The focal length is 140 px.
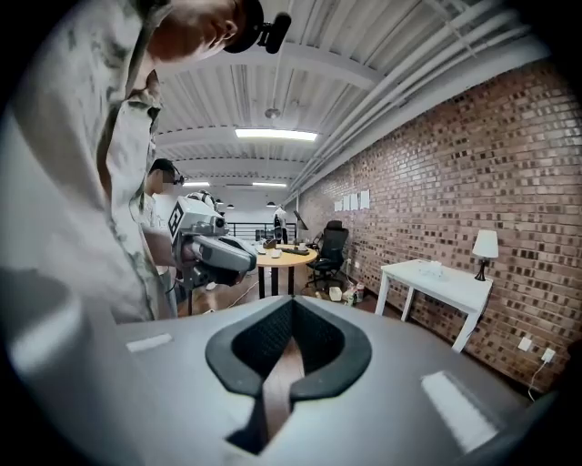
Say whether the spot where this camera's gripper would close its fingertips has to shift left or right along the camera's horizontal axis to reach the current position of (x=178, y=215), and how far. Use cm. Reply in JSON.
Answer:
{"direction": "left", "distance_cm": 18.0}

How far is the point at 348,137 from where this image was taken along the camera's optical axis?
181.7 centimetres

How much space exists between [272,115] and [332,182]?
79.82 inches

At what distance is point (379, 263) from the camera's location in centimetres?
163.0

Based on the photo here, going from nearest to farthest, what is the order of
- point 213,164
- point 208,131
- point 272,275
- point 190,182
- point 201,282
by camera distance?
point 201,282, point 272,275, point 208,131, point 213,164, point 190,182

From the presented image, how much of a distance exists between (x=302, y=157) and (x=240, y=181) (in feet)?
8.003

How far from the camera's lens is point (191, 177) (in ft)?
13.858

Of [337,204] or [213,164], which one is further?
[213,164]

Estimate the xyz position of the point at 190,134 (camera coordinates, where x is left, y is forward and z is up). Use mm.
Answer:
(1991, 1937, 1856)

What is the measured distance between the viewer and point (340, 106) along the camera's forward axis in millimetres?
1573

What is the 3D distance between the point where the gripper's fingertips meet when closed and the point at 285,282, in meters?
2.315

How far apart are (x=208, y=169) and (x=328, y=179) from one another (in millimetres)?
3324

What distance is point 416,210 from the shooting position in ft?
3.682

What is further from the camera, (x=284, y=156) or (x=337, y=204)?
(x=284, y=156)

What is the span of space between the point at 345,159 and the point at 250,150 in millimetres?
2278

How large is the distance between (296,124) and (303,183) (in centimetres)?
288.2

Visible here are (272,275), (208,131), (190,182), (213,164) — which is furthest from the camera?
(190,182)

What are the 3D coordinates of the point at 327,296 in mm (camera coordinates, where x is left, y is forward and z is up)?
(-484, 1788, -933)

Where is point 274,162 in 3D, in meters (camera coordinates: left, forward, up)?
(0.556, 3.657, 1.945)

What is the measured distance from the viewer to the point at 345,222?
2.483 meters

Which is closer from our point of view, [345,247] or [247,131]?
[247,131]

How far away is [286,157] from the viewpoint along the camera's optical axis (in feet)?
11.668

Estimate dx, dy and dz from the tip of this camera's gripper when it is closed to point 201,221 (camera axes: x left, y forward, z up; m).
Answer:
(0.148, 0.097, 0.068)

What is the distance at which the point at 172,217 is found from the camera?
0.630ft

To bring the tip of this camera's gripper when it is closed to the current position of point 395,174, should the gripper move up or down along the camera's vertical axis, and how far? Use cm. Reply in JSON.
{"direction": "up", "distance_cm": 72.4}

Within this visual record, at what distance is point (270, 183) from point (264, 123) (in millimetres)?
2322

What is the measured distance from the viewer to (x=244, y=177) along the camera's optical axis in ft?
14.908
